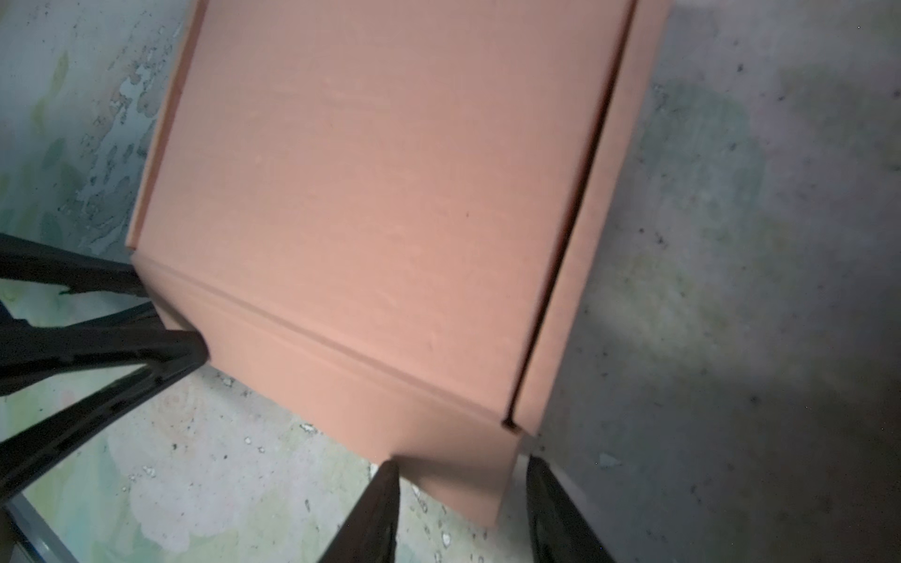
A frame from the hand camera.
Along its own axes, the gripper should go toward the box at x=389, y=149 by 1.7cm to the left and 8.2cm up.
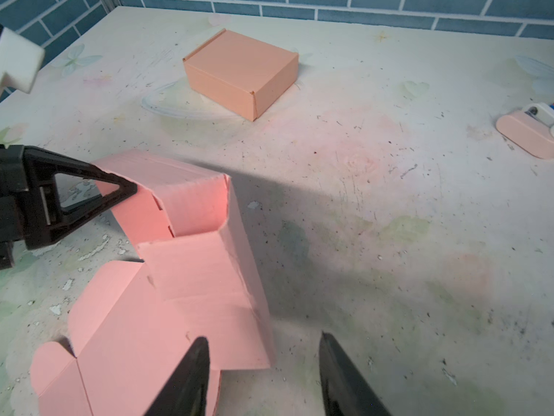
Along its own axes, the gripper should go toward the orange box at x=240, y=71 by 2.4cm to the left and 8.9cm up.
